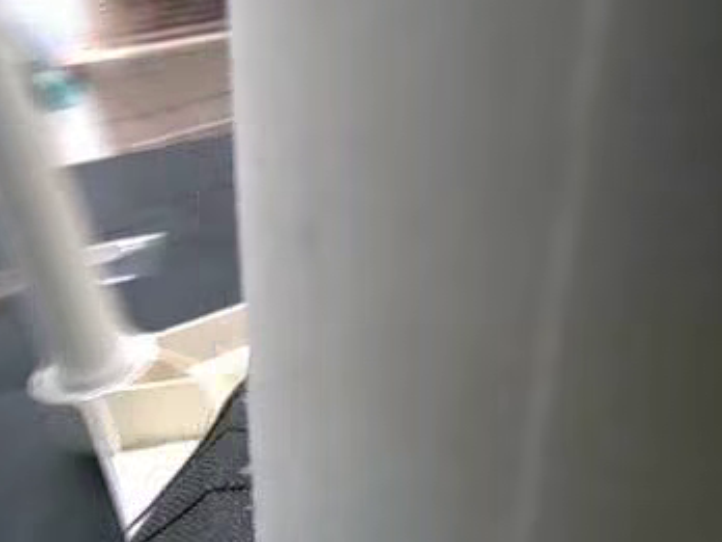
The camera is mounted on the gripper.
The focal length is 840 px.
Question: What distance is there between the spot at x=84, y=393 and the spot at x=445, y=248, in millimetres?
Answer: 339 mm

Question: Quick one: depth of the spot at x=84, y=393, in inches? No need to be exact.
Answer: 14 in

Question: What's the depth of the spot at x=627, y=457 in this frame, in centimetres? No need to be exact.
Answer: 5 cm

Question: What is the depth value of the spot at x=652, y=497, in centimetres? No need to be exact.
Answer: 5 cm

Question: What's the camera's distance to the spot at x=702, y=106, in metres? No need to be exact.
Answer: 0.04 m

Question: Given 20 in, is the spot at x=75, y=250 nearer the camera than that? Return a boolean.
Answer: True

